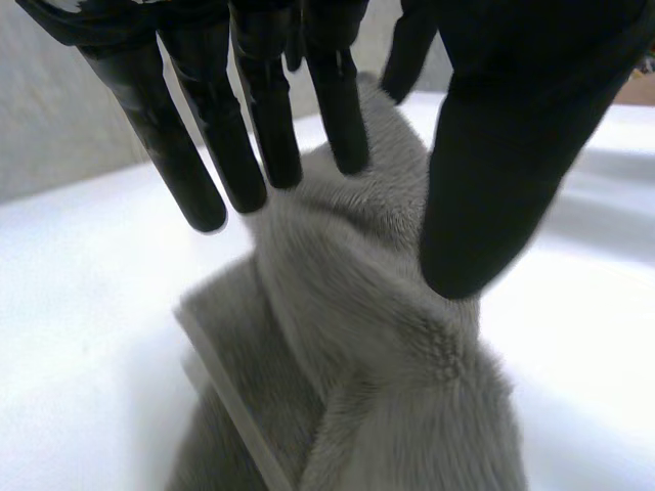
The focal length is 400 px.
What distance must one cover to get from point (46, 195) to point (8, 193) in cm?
5.5

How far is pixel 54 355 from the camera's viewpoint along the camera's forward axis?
0.995 feet

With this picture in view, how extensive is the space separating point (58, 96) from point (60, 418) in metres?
0.57

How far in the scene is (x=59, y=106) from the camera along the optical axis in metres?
0.63

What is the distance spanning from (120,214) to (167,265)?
0.18m

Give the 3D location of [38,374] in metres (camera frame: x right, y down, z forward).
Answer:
(-0.211, 0.092, 0.290)

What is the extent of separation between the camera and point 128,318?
1.077 feet

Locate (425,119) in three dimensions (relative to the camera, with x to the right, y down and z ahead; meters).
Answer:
(0.195, -0.262, 0.808)

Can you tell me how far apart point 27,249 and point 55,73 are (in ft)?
1.05

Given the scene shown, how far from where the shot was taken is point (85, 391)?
27.1 cm

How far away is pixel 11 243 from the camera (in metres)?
0.49

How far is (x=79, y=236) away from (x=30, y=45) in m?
0.34

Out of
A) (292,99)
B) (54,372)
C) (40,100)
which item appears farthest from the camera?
(292,99)

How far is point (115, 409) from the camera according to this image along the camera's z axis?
25.5cm

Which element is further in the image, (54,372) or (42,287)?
(42,287)

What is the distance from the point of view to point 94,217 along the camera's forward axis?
1.721 ft

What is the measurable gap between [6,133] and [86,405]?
55.6 centimetres

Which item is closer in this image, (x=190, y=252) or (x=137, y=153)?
(x=190, y=252)

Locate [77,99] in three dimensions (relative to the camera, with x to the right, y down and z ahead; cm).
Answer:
(-40.6, -24.2, 64.4)

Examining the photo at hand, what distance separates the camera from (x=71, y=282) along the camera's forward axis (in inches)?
15.30

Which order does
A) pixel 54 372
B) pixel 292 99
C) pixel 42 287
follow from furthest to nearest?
pixel 292 99 > pixel 42 287 > pixel 54 372

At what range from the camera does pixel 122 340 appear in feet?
1.01

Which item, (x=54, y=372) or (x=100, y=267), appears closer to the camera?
(x=54, y=372)
